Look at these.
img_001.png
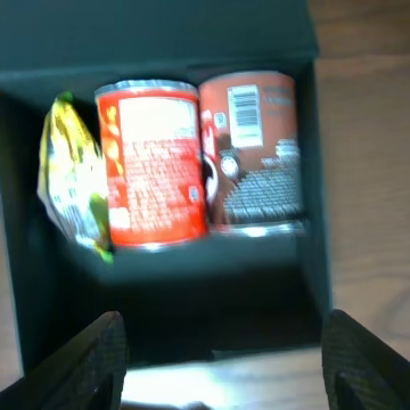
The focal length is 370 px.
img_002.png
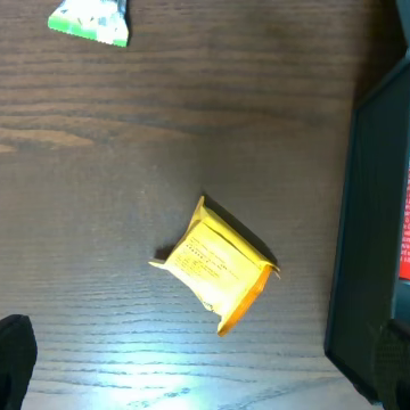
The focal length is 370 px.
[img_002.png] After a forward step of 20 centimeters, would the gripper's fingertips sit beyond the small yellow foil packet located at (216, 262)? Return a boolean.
true
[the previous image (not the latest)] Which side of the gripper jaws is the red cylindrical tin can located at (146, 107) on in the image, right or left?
left
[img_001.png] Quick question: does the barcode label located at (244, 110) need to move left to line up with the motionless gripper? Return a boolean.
true
